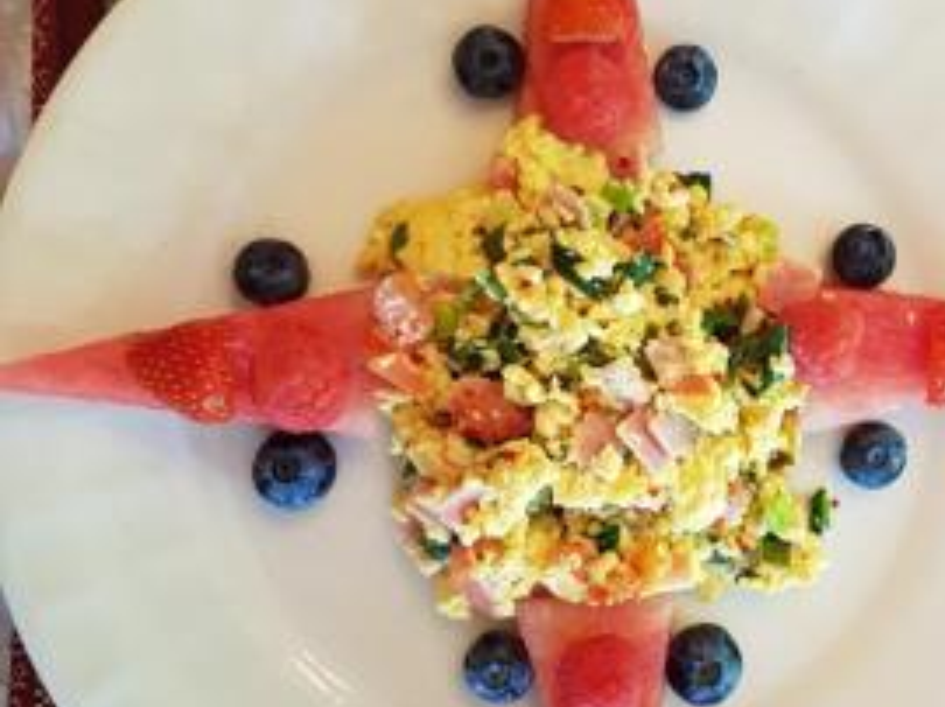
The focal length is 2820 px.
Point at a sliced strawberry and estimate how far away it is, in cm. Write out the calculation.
Position in the image: (593, 99)
Endpoints: (554, 54), (628, 134)
Span in the image = sqrt((628 - 554)**2 + (134 - 54)**2) = 109 px
Real span ~ 2.3 cm
Depth = focal length * real span / span in the image = 2820 * 2.3 / 109 = 59.5 cm
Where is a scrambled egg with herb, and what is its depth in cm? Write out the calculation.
Position in the image: (586, 386)
Endpoints: (463, 190), (712, 593)
Span in the image = sqrt((712 - 463)**2 + (593 - 190)**2) = 474 px
Real span ~ 10.1 cm
Depth = focal length * real span / span in the image = 2820 * 10.1 / 474 = 60.1 cm
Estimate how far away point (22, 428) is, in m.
0.59
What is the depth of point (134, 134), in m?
0.59
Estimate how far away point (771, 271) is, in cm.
61.3
